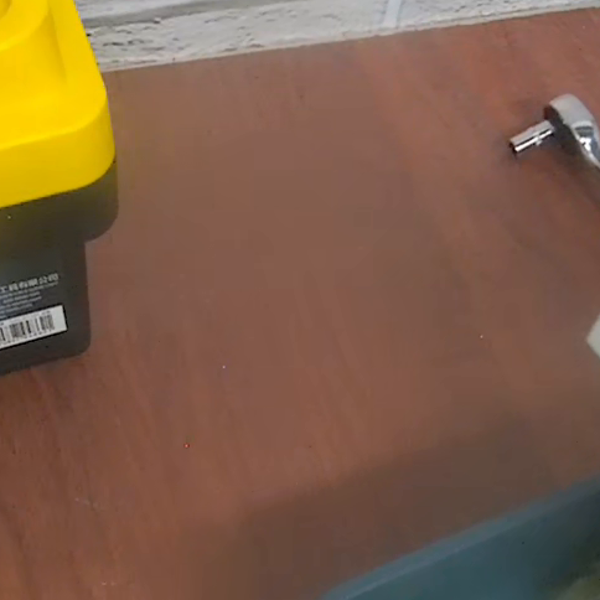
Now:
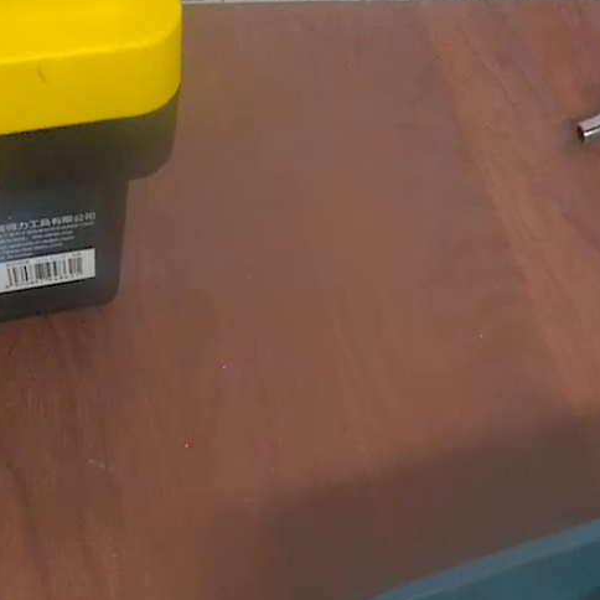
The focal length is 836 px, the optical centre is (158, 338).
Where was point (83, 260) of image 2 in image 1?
[53, 317]
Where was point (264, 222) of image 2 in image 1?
[224, 261]
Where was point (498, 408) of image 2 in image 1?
[452, 412]
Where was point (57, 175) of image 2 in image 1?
[14, 247]
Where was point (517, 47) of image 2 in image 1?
[450, 73]
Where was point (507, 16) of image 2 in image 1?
[439, 45]
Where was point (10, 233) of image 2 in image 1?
out of view
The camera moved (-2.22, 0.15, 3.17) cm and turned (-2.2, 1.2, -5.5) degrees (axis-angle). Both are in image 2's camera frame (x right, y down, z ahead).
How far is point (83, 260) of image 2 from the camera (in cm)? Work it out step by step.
In image 1: (53, 317)
Lens distortion: small
With the camera's turn undone = (53, 317) rotated by (2.2, -1.2, 5.5) degrees = (39, 274)
Shift in x = 39 - 83 = -44 px
Pixels from centre = 39 - 158 = -119 px
Depth = (focal length · move right - pixels from centre · move ahead) / shift = (836 · (-2.22) - (-119) · 3.17) / (-44) = (-1855.92 - (-377.23)) / (-44) = -1478.69 / (-44) = 33.6 cm
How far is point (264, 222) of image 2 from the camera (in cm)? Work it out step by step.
In image 1: (224, 261)
Lens distortion: small, but non-square pixels can throw off triangulation
Depth ≈ 41.1 cm
